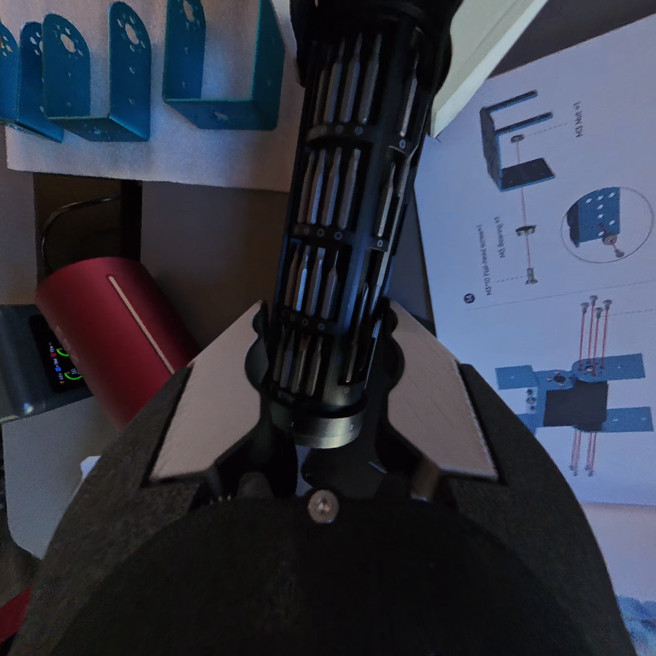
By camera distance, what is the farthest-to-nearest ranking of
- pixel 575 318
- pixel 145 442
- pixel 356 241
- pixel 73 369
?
pixel 73 369
pixel 575 318
pixel 356 241
pixel 145 442

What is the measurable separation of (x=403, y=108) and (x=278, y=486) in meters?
0.199

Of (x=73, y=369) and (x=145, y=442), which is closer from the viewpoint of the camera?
(x=145, y=442)

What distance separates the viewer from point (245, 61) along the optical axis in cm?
15.8

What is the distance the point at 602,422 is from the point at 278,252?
0.623 feet

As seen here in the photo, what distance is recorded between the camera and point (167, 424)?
0.071 meters

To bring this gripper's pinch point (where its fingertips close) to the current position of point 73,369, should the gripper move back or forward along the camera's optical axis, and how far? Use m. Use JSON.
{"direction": "forward", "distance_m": 0.050}

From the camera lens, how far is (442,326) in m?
0.148

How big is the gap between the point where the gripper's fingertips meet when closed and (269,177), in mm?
85

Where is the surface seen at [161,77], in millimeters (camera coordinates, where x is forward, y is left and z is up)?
(175, 106, 159)

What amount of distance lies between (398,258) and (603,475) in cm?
14.6

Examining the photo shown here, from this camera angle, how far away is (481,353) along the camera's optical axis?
144 millimetres

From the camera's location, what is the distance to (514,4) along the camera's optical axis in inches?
2.93

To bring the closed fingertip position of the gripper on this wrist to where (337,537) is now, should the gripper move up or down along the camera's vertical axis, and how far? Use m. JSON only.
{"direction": "down", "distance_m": 0.051}

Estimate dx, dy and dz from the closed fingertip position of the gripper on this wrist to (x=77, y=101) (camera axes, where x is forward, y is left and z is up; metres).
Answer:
(0.033, 0.169, 0.139)

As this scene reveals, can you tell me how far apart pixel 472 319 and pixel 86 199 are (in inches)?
11.31

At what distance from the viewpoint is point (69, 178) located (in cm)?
21.4

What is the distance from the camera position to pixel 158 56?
0.173m

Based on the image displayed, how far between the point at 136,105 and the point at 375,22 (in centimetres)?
16.1

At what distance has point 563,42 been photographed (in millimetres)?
120

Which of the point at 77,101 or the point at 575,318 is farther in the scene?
the point at 77,101

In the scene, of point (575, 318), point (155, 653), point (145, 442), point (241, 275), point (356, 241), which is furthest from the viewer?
point (241, 275)

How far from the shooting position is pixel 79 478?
0.851 ft

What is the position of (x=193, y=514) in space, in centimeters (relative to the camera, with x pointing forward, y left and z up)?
(5.0, 2.4, -3.4)

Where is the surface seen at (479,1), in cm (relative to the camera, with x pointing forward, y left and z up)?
(7.7, -4.2, 9.1)

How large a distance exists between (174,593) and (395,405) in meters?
0.058

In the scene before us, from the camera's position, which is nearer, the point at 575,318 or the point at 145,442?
the point at 145,442
